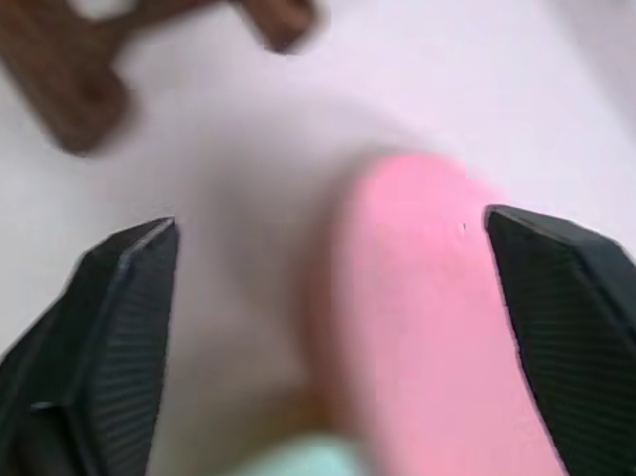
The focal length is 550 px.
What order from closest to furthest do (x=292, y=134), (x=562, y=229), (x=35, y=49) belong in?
(x=562, y=229)
(x=35, y=49)
(x=292, y=134)

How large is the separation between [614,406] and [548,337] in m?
0.015

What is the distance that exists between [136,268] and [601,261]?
6.3cm

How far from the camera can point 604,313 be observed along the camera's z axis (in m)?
0.070

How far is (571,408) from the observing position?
0.259ft

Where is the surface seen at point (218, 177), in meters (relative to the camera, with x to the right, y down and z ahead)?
(-0.036, -0.022, 0.199)

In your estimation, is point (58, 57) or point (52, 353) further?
point (58, 57)

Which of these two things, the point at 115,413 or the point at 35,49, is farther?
the point at 35,49

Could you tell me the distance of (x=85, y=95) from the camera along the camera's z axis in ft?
0.525

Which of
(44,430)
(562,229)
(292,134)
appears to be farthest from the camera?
(292,134)

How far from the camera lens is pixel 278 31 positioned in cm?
20.3

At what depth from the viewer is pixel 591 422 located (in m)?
0.075

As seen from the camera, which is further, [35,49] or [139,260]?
[35,49]

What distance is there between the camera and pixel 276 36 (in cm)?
20.5

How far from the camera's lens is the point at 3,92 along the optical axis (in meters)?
0.165

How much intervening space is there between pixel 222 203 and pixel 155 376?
0.120 metres

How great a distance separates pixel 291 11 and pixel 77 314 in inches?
6.57

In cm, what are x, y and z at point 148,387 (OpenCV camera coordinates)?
(-2.4, 2.1, 7.8)

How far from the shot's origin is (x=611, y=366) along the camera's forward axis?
2.76 inches

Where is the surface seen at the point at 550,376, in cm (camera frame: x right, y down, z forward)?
(3.4, 2.0, 8.4)

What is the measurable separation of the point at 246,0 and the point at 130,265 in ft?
0.510

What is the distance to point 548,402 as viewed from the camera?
84 mm

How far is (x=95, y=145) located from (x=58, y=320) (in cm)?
11.2
